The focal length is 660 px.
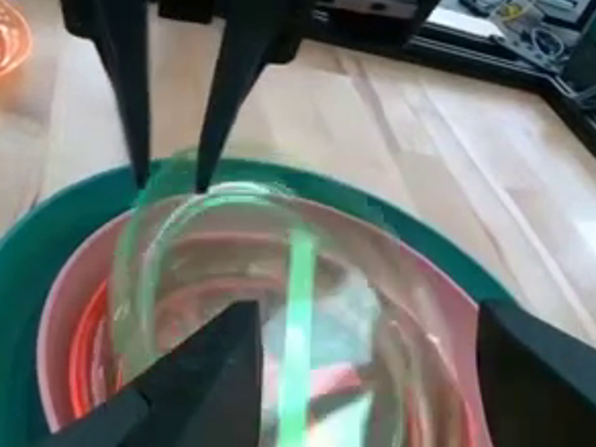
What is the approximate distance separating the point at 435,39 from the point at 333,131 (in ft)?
0.83

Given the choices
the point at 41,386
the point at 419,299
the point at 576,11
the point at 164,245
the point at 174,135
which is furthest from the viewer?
the point at 576,11

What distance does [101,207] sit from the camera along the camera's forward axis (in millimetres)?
281

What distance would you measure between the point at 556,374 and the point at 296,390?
185 mm

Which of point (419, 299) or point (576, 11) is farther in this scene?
point (576, 11)

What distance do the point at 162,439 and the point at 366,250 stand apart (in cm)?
26.0

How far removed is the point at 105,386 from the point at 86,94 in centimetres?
24.4

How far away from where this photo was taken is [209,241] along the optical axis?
0.28 meters

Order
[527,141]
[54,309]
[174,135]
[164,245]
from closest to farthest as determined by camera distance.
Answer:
1. [54,309]
2. [164,245]
3. [174,135]
4. [527,141]

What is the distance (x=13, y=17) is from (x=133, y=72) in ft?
0.93

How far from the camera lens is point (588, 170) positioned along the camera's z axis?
58.7 centimetres

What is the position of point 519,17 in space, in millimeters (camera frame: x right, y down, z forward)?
(1301, -1210, 3893)

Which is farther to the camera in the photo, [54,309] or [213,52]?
[213,52]

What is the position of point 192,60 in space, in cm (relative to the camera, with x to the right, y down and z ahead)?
(-7.8, -12.1, 49.4)

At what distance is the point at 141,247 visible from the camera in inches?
10.18

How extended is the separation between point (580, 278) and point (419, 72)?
0.27 metres

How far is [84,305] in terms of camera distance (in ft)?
0.80

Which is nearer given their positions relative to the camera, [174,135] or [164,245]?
[164,245]

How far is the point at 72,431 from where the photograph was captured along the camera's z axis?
0.07 metres

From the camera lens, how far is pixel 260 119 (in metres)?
0.46

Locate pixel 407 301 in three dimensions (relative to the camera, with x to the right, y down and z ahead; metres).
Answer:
(0.050, 0.036, 0.305)

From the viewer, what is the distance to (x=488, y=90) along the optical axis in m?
0.65

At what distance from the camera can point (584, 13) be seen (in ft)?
12.72
